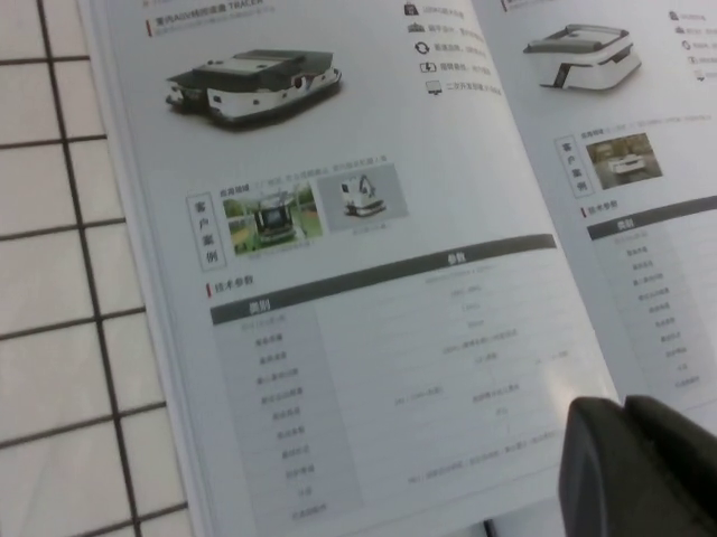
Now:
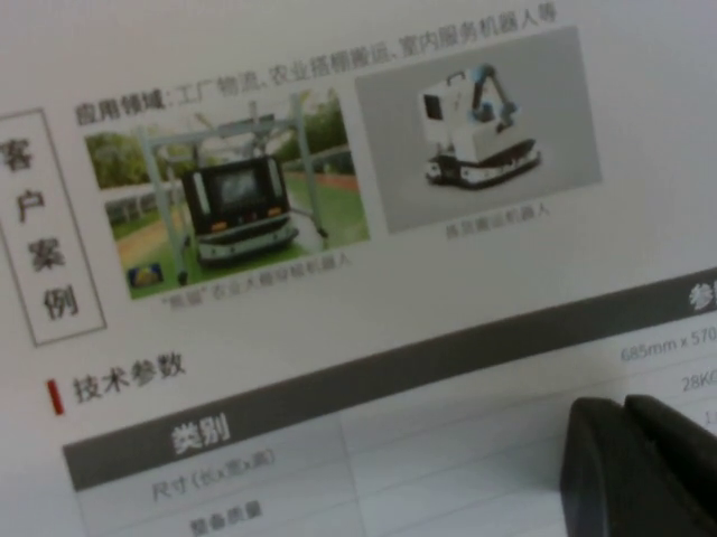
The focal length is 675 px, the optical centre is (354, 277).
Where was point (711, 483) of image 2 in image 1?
on the gripper
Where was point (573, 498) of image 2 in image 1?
on the gripper
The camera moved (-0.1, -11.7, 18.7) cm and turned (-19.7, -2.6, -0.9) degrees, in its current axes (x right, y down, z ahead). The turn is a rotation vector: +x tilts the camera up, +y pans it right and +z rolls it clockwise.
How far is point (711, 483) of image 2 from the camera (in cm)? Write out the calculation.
Same point in image 1: it moves with the camera, so can't triangulate
Depth ~ 8.4 cm
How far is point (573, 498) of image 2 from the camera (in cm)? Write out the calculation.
Same point in image 1: it moves with the camera, so can't triangulate
Depth ~ 10.8 cm
